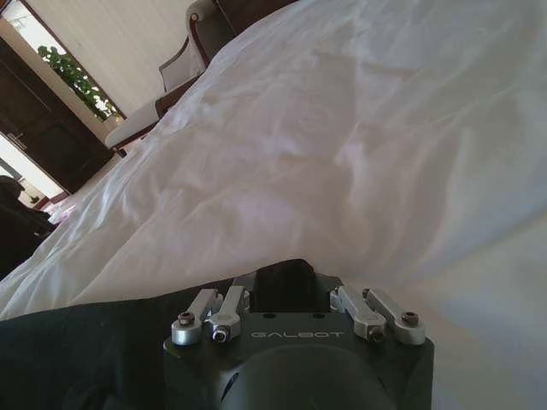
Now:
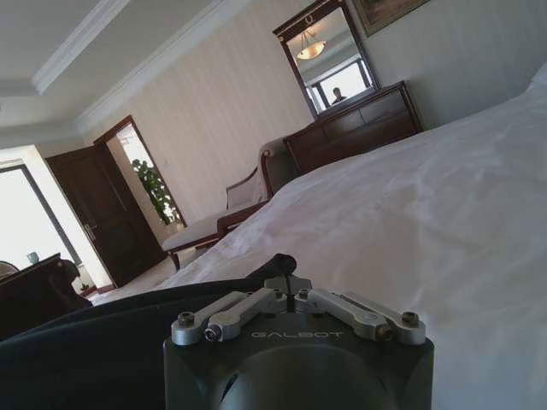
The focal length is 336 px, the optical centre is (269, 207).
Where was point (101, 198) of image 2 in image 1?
[15, 101]
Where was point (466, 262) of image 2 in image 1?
[402, 87]
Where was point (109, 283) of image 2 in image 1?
[60, 191]
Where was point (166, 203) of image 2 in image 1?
[96, 96]
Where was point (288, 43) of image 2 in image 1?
out of view
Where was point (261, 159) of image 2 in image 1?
[189, 25]
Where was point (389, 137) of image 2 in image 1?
out of view
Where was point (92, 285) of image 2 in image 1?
[43, 197]
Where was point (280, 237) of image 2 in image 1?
[220, 102]
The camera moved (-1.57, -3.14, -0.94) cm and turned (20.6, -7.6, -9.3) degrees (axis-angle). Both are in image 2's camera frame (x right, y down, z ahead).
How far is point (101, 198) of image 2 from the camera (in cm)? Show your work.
In image 1: (15, 101)
Lens distortion: small
Without the rotation = (15, 101) rotated by (-20.6, 7.6, 9.3) degrees = (99, 197)
Disparity in x = 99 − 101 = -2 px, too small to triangulate
Estimated depth ≈ 477.6 cm
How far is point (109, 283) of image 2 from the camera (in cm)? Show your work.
In image 1: (60, 191)
Lens distortion: small
Without the rotation = (60, 191) rotated by (-20.6, 7.6, 9.3) degrees = (108, 282)
Disparity in x = 108 − 109 = -1 px, too small to triangulate
Estimated depth ≈ 466.9 cm
